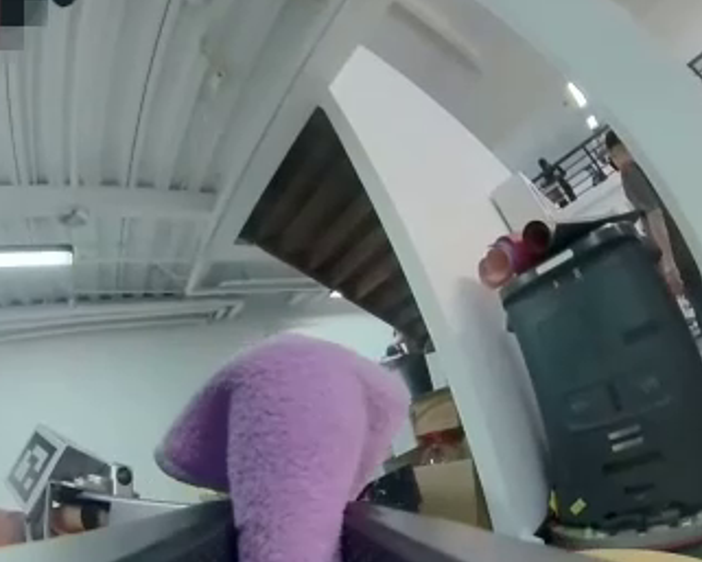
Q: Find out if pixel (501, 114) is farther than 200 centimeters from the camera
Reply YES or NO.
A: YES
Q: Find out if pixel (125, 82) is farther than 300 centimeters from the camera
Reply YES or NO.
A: NO
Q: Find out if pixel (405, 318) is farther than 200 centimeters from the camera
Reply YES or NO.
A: YES
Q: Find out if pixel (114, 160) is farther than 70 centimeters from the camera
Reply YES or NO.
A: YES
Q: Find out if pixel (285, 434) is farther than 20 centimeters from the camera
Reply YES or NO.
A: NO
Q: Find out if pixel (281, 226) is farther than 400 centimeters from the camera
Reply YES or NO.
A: NO
